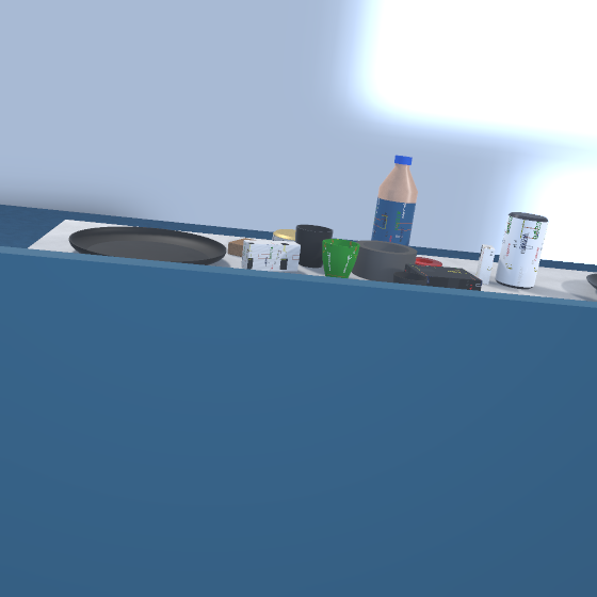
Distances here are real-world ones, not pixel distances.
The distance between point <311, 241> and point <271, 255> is 82 millimetres.
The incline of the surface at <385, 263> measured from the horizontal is 90 deg.
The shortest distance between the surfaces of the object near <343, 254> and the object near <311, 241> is 18 millimetres.
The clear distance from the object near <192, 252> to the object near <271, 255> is 25 millimetres.
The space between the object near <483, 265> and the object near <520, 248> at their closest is 15 millimetres.
